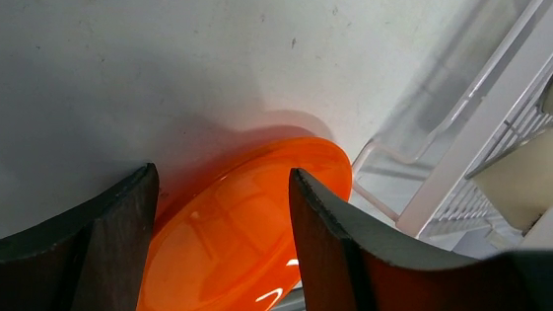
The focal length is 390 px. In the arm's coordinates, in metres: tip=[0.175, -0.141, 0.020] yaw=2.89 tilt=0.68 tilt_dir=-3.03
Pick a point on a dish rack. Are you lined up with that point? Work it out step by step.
Dish rack: at (497, 111)
Going straight down, the gripper lands at: (197, 150)
Gap right in the picture ≈ 0.154 m
Gap up in the picture ≈ -0.011 m (as if seen from straight overhead; perspective puts the point's pixel above the landing spot)
Picture right, in the arm's axes = (cos(yaw), sin(yaw)) = (cos(2.89), sin(2.89)) = (-0.969, 0.249)
Picture up, in the arm's axes = (-sin(yaw), cos(yaw)) = (-0.249, -0.969)
Move = gap right · picture right + gap up · picture up = 0.154 · (-0.969, 0.249) + (-0.011) · (-0.249, -0.969) = (-0.146, 0.049) m
New position = tip + move = (0.175, -0.141) + (-0.146, 0.049) = (0.029, -0.092) m
Length of the move = √((-0.146)² + 0.049²) = 0.154 m
Lined up (within 0.02 m)? 0.154 ≥ 0.02, so no
